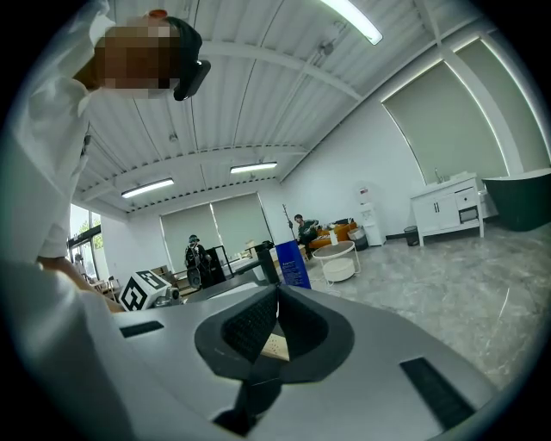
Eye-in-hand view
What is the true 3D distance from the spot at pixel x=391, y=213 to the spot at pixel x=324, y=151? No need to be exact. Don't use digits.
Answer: two hundred fifteen centimetres
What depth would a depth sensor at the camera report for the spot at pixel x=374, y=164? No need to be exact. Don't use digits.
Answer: two hundred twelve centimetres
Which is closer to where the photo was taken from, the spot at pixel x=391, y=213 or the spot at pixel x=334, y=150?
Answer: the spot at pixel x=391, y=213
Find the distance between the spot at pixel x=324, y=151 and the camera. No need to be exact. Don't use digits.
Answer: three hundred centimetres
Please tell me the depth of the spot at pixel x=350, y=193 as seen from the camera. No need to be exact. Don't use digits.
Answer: two hundred seventy-seven centimetres
